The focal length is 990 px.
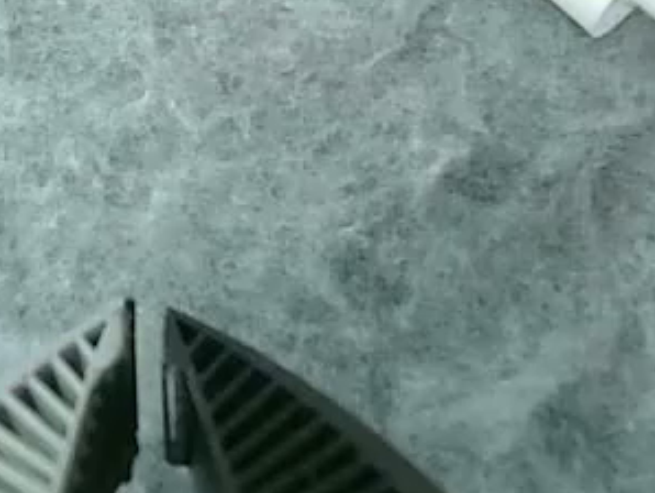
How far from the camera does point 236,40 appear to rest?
188 millimetres

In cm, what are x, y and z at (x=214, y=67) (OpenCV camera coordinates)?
(-2.1, -3.4, 18.6)

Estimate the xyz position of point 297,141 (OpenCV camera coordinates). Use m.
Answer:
(-0.005, -0.019, 0.182)

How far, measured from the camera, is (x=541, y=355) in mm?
170

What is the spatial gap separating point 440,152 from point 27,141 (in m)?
0.077

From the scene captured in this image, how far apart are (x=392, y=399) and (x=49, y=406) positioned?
2.78 inches

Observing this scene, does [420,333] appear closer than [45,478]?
No

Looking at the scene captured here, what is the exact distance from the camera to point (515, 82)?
0.186 m

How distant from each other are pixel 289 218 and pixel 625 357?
6.1cm

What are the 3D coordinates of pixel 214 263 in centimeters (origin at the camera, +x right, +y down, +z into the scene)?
(-2.0, 0.3, 17.4)

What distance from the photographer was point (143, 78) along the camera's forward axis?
185 millimetres

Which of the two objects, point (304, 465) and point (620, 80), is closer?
point (304, 465)

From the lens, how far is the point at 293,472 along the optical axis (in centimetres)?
10.5

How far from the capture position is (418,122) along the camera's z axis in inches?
7.21

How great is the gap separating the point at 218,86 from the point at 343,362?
0.057 m

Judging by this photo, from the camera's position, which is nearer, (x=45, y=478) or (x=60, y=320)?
(x=45, y=478)

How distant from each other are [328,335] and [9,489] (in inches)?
3.10

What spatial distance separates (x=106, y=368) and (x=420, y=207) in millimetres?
76

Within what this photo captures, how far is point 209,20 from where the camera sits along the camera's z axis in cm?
18.9

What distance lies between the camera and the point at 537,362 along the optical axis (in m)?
0.170

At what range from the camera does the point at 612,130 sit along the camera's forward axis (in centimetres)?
18.4
